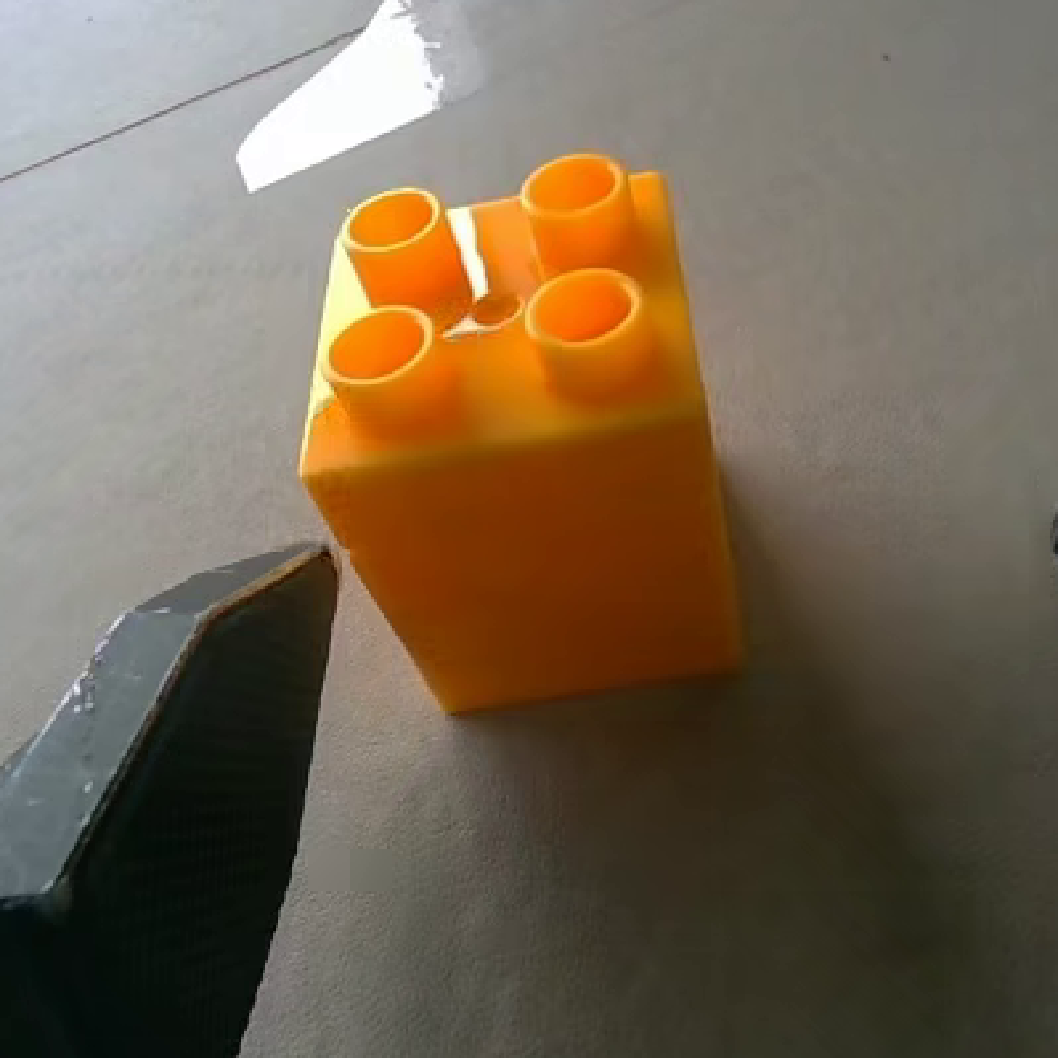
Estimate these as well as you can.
### How long would the cube be if I held it up to a ruler? Round it.
approximately 5 cm

### depth from camera for the cube
Round it.
approximately 8 cm

### Would the cube make it through a 7.1 cm-wide passage? Yes or no?
yes

